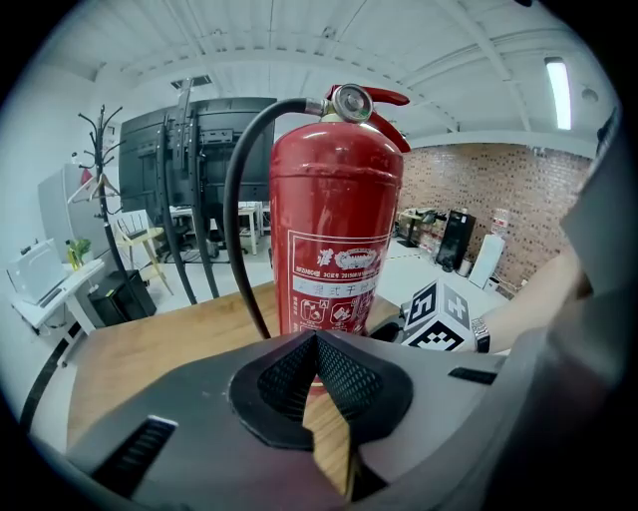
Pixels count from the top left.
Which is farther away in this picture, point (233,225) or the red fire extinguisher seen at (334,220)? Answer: Point (233,225) is more distant.
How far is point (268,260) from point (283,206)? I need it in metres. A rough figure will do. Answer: Around 2.2 m, point to point.
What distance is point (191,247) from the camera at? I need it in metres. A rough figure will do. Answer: 2.4 m.
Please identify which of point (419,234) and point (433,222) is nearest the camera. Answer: Point (433,222), by the look of it.
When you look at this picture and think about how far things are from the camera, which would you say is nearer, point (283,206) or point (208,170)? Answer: Point (283,206) sits closer.
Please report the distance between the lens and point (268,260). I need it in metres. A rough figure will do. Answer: About 2.2 m.
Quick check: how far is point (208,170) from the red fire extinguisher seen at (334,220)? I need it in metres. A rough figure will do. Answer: Just about 1.0 m.
